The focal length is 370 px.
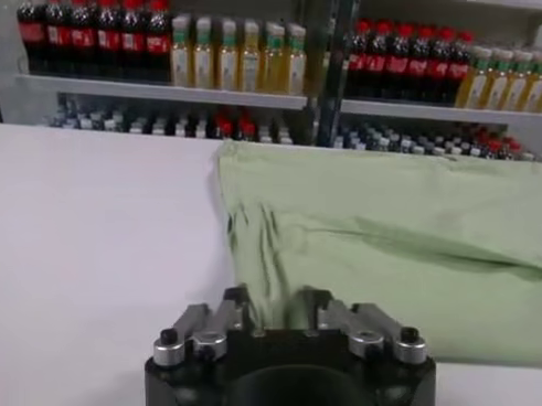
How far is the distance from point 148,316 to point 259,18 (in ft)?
4.550

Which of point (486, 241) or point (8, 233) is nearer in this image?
point (8, 233)

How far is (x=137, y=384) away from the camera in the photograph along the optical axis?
178 mm

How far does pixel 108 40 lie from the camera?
1063 millimetres

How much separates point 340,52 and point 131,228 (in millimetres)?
950

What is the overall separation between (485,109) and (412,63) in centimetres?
31.8

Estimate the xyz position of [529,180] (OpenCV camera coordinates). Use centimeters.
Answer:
(33.8, -2.9, 48.9)

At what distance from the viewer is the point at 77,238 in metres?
0.272

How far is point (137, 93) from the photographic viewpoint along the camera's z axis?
1.115 metres

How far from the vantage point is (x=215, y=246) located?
0.937ft

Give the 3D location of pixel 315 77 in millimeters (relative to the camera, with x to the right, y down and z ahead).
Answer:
(134, -384, 1130)

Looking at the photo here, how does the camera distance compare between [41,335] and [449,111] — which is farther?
[449,111]

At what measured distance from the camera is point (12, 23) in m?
1.065

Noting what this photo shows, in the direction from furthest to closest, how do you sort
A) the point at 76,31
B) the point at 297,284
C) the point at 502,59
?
the point at 502,59
the point at 76,31
the point at 297,284

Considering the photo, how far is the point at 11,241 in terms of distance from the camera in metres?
0.259

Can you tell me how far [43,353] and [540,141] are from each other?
1886 millimetres

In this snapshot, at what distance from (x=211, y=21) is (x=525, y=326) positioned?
45.79 inches

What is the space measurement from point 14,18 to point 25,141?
3.101 feet

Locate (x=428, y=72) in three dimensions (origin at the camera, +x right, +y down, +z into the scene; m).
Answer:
(0.519, -0.431, 1.227)

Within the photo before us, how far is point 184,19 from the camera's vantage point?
1.103 m

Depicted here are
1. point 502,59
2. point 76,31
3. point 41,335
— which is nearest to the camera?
point 41,335

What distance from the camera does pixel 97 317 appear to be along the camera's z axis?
8.29 inches

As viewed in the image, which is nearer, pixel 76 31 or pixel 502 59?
pixel 76 31
